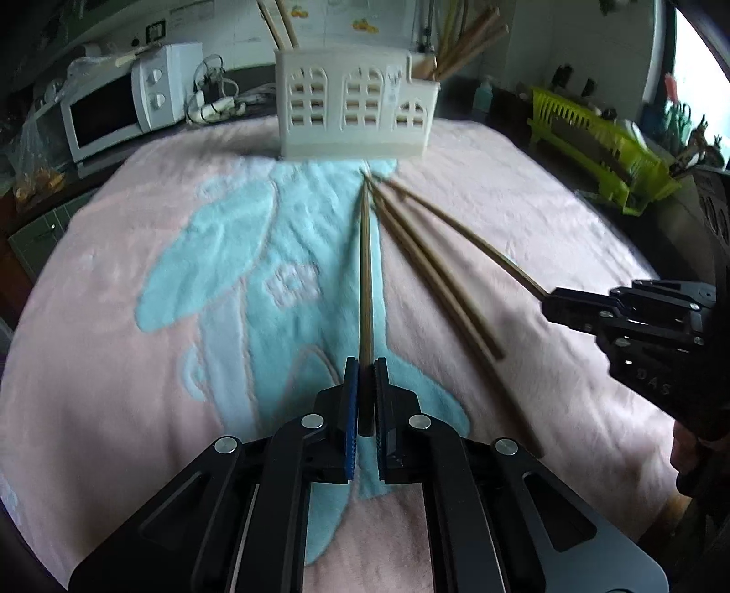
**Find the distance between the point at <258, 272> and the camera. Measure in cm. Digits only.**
18.4

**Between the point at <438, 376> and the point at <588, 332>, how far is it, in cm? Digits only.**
9.5

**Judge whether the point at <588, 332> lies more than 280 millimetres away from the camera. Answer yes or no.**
no

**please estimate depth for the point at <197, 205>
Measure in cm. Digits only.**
23.3

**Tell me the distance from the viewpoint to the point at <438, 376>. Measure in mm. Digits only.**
147

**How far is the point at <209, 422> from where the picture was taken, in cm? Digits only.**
11.6

